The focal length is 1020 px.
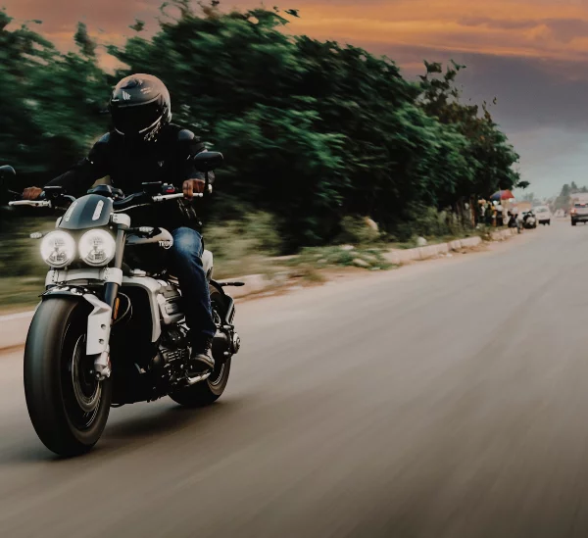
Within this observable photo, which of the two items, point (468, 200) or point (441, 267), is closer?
point (441, 267)

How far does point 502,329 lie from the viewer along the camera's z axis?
9.55 m

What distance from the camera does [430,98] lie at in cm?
5075

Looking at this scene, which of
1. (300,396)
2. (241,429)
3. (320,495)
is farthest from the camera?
(300,396)

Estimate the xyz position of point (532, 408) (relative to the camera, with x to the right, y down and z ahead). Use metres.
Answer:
(1.37, 0.80, 5.84)

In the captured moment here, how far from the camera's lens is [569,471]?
4406 mm

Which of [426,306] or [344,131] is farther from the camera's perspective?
[344,131]

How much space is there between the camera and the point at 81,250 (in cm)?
473

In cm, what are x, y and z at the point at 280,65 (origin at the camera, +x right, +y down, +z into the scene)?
(-29, -449, 2241)

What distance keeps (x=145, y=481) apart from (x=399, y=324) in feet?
20.3

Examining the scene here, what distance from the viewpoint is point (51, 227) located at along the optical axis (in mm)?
15117

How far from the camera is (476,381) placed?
6.75 metres

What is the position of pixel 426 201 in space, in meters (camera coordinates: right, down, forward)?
(4.54, -2.31, 34.78)

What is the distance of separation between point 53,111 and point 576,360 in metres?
11.1

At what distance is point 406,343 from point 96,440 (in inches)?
172

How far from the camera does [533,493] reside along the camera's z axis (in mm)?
4078

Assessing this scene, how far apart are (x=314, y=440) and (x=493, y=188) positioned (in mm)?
52760

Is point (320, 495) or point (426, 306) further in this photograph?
point (426, 306)

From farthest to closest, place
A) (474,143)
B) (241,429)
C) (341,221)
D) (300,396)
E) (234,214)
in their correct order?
(474,143)
(341,221)
(234,214)
(300,396)
(241,429)

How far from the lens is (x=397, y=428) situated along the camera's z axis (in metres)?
5.36

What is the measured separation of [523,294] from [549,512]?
9569mm

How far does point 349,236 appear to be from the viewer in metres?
25.6

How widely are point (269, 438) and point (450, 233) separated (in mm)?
32233
